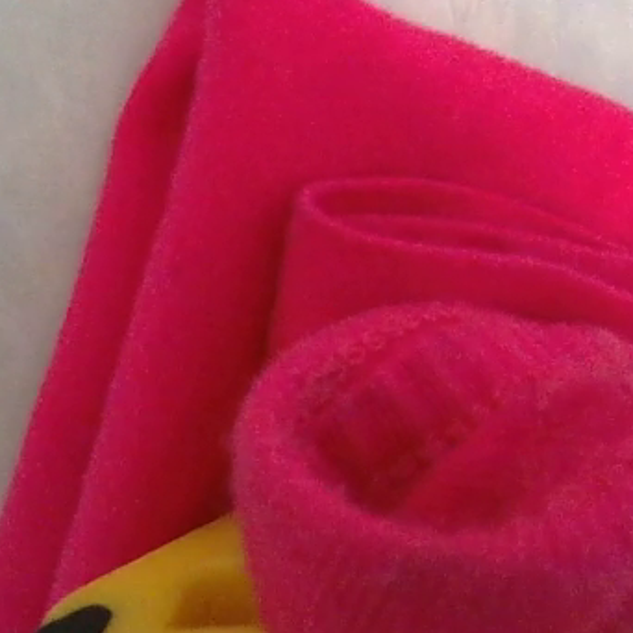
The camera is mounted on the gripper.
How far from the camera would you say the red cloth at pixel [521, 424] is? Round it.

roughly 8 cm

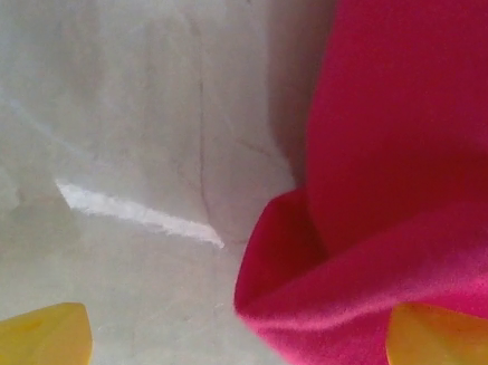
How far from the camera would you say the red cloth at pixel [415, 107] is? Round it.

roughly 8 cm

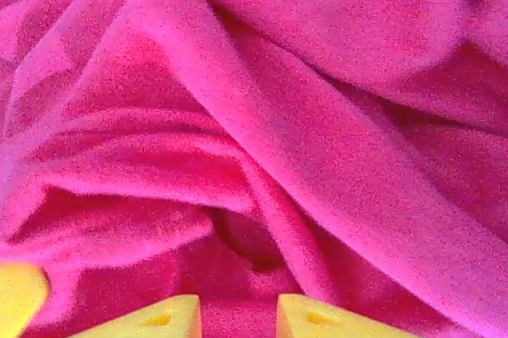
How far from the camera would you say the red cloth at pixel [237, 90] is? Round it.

roughly 13 cm

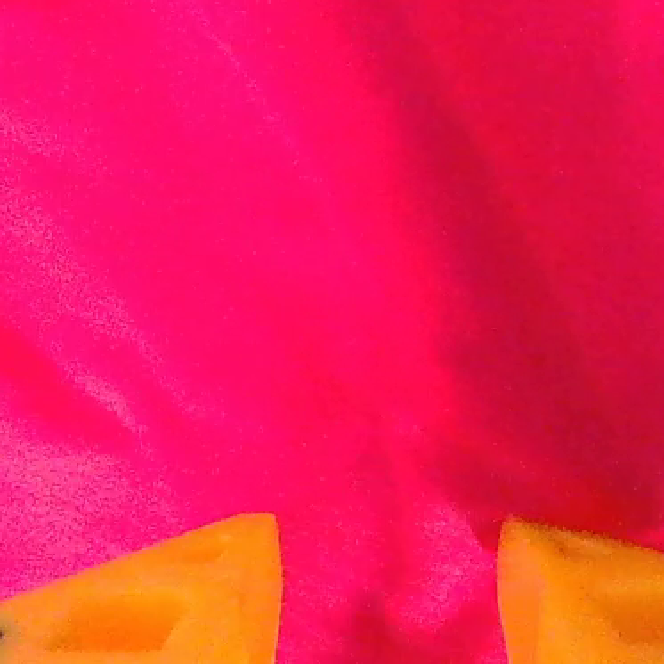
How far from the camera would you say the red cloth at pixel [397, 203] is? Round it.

roughly 8 cm

